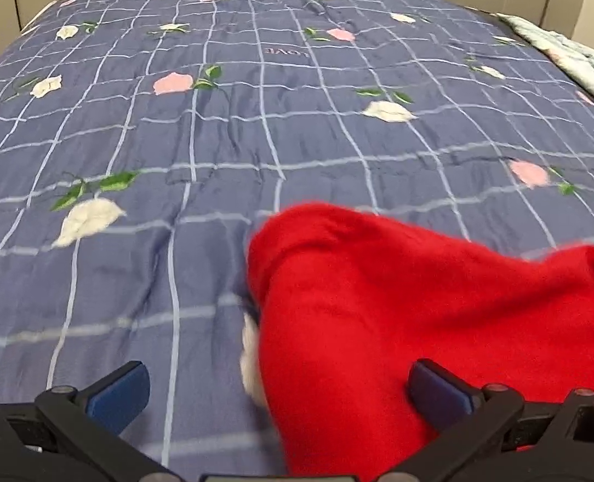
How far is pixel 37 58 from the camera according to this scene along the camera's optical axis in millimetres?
454

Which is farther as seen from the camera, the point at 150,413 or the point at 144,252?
the point at 144,252

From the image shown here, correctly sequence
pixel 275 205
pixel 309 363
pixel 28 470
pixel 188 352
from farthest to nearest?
pixel 275 205
pixel 188 352
pixel 309 363
pixel 28 470

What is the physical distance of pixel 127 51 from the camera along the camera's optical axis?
45.7 cm

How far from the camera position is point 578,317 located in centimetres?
17.8

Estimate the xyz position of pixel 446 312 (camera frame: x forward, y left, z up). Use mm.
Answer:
(175, -69, -32)

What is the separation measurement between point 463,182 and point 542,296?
0.15 m

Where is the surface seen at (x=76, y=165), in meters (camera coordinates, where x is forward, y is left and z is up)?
(0.280, 0.170, 0.061)

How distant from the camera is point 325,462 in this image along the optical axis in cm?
11.7

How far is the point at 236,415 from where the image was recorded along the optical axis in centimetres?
16.3

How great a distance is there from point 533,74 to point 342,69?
1.109 feet

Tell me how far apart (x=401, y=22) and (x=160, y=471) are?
0.74m

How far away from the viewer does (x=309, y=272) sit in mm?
162

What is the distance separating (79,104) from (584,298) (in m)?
0.45

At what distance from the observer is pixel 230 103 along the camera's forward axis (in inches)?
14.17

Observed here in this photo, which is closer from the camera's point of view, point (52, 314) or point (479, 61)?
point (52, 314)

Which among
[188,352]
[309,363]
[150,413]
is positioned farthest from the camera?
[188,352]

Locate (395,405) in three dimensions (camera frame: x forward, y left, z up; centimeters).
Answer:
(12.9, -3.5, -5.6)

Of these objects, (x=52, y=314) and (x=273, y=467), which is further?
(x=52, y=314)

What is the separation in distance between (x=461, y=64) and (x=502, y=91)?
3.06 inches

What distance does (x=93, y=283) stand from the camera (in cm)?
20.6

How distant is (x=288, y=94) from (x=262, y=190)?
157 mm

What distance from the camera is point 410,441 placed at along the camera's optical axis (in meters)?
0.12
